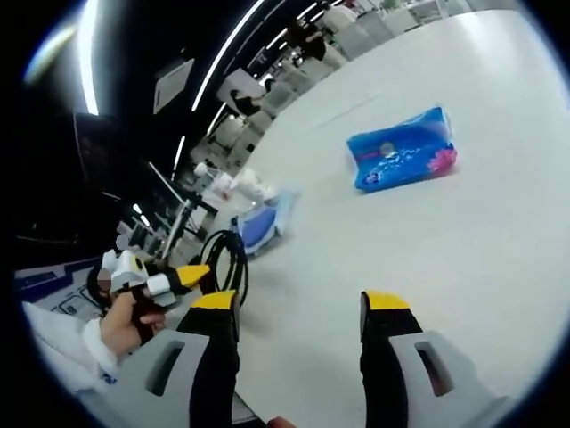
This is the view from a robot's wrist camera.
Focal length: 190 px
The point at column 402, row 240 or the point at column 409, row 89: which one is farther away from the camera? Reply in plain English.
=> My answer is the point at column 409, row 89.
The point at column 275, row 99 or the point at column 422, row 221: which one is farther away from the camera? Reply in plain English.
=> My answer is the point at column 275, row 99.
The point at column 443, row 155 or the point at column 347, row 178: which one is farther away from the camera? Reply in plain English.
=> My answer is the point at column 347, row 178.
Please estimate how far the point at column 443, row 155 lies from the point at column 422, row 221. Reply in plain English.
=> Just about 0.073 m.
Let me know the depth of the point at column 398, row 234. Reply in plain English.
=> Depth: 0.155 m.
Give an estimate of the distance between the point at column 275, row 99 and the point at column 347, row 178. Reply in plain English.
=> My estimate is 3.012 m.
